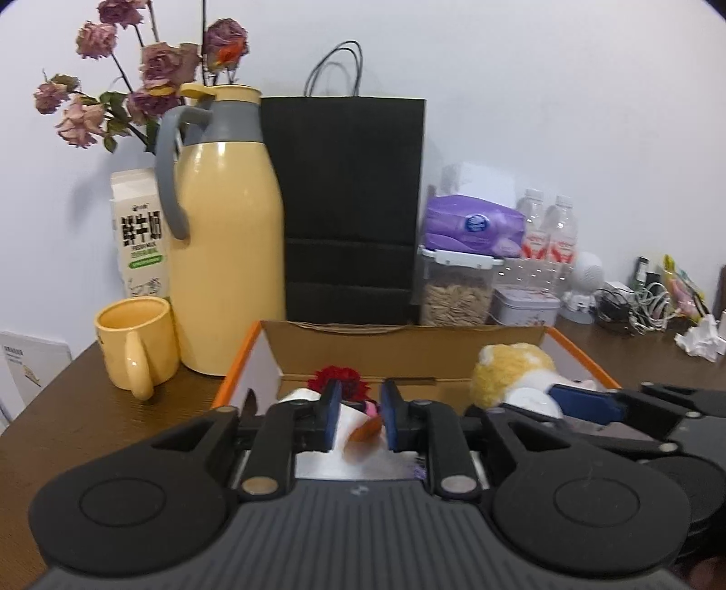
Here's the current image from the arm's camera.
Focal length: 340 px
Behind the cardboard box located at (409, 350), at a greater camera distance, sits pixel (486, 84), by 4.3 inches.
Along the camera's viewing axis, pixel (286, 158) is 16.4 inches out.
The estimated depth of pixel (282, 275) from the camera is 15.0 inches.
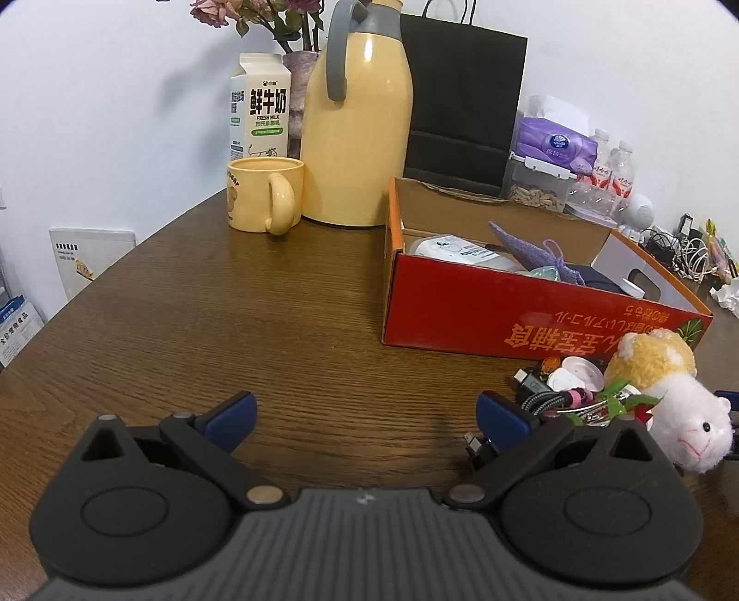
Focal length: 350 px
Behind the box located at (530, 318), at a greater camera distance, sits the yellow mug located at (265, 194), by 5.4 inches.
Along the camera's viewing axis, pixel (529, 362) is 9.3 inches out.
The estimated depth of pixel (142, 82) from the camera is 20.6 inches.
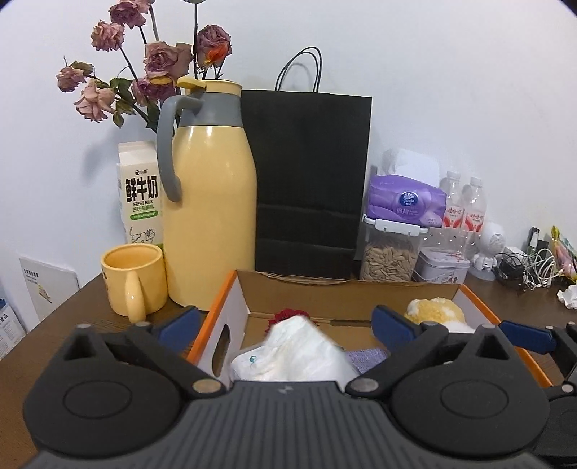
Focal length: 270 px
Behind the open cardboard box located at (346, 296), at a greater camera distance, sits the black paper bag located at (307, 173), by 3.7 inches.
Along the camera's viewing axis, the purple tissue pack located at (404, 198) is 15.8 inches out.
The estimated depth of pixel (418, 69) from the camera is 17.2 inches.
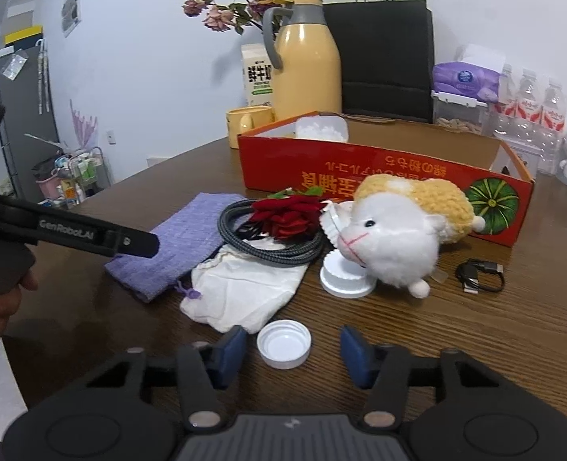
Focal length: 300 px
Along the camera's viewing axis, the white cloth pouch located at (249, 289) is 7.6 inches out.
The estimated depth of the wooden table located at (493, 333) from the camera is 5.9 inches.
